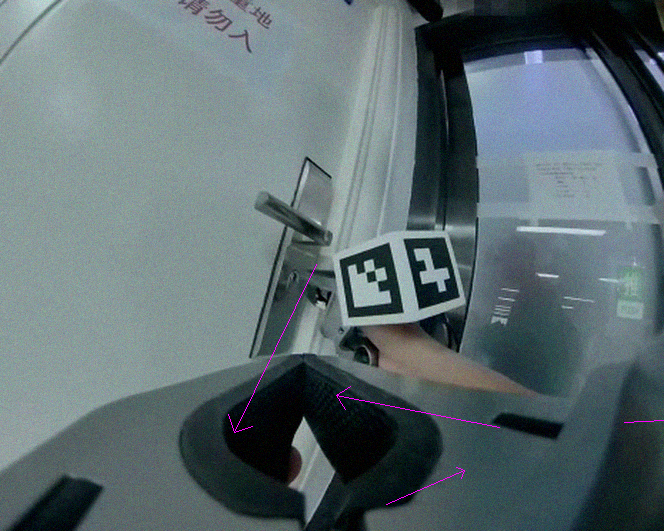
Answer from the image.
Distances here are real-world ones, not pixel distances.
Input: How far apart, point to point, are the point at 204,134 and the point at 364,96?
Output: 39.3 centimetres.
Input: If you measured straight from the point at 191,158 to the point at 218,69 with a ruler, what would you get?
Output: 13.8 centimetres.
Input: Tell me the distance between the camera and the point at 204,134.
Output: 20.3 centimetres.
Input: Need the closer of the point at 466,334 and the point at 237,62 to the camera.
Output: The point at 237,62.
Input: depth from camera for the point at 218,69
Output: 19.5 centimetres.
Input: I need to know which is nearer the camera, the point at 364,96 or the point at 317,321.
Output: The point at 317,321.
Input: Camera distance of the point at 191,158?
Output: 19.7 centimetres.
